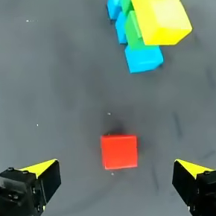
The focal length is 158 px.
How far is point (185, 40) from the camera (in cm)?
20.5
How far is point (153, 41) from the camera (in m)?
0.11
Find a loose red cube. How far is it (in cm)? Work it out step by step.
Location: (118, 153)
Endpoints: (101, 152), (137, 152)
Span in pixels = 137 − 101 = 36 px
Physical span ≈ 3.3 cm
Distance from the camera = focal length × physical span / span in pixels = 158 × 3.3 / 36 = 14.5 cm
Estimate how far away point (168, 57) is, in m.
0.19
